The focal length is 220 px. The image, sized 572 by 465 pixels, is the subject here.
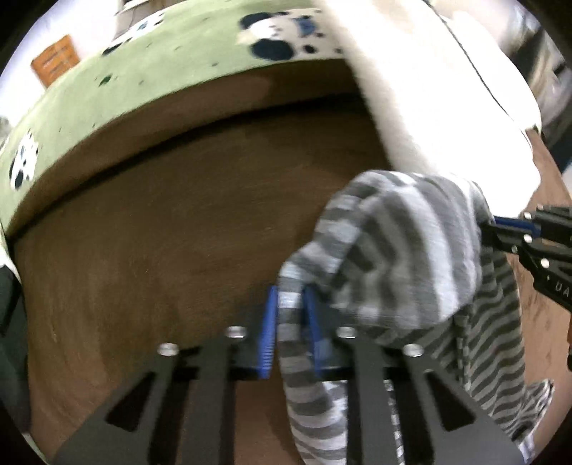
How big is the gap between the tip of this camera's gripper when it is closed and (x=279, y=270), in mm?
25

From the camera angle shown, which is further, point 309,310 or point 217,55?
point 217,55

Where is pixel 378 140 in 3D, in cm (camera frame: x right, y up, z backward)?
(9.2, 9.7, -19.4)

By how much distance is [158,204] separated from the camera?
0.17 metres

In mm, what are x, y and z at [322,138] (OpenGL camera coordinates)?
(34, 94, -194)

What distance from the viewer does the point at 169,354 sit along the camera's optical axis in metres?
0.06

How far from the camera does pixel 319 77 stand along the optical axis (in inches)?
6.37

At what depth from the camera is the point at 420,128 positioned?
12.0 cm

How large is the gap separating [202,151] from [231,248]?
104 millimetres

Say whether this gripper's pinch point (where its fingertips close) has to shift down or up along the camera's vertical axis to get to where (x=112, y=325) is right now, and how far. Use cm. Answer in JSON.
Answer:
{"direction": "down", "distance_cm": 4.2}

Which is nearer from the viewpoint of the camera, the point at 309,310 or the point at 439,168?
the point at 309,310

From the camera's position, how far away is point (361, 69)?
0.373 feet

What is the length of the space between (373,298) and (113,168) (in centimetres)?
28.2

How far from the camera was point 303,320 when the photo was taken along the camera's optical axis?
106mm

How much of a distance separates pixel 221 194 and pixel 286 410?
174 millimetres

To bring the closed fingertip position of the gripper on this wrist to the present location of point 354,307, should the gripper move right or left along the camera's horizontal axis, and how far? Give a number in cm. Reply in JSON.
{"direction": "right", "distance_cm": 3.4}

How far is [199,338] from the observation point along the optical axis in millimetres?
134

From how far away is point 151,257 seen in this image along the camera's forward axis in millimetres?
155

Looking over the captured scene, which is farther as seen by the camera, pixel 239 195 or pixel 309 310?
pixel 239 195

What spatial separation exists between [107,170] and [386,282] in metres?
0.29

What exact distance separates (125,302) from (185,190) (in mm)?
111

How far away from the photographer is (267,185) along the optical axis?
6.94 inches

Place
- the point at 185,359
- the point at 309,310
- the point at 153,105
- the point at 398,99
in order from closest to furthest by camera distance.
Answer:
the point at 185,359, the point at 309,310, the point at 398,99, the point at 153,105

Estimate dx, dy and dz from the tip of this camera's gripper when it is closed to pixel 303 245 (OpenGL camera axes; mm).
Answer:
(12, 28, -28)

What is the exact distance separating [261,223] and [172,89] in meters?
0.14

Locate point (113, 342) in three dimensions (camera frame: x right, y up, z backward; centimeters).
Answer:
(-14.9, -9.1, -12.7)

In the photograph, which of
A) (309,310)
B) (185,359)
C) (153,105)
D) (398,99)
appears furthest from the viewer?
(153,105)
